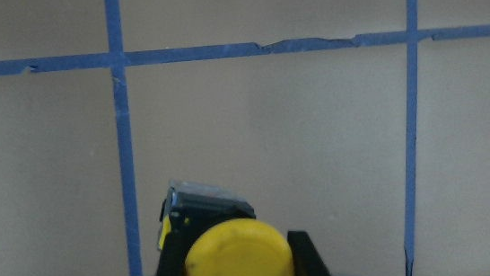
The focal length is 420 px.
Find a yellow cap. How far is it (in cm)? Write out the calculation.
Location: (240, 274)
Opposite edges: (186, 270), (293, 270)
Size in the image = 293 − 186 = 107 px
Actual size ≈ 3.5 cm
Distance from the camera = focal length × actual size / size in the image = 420 × 3.5 / 107 = 13.7 cm
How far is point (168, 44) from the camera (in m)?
0.30
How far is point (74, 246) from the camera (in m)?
0.31
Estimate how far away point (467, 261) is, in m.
0.39
